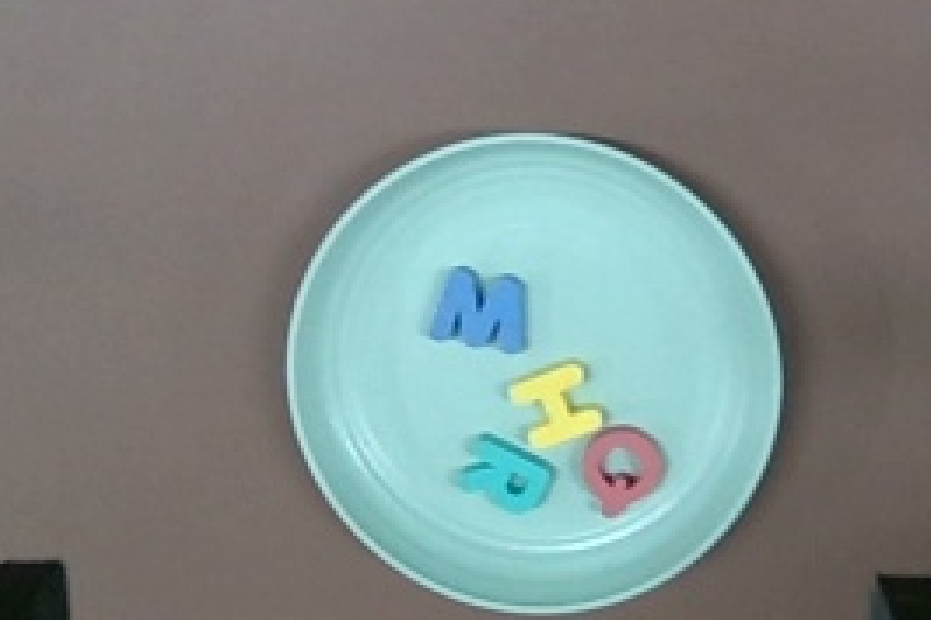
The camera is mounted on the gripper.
Is the blue plate located at <642, 292> small enough across to fit a 9 cm opening?
Answer: no
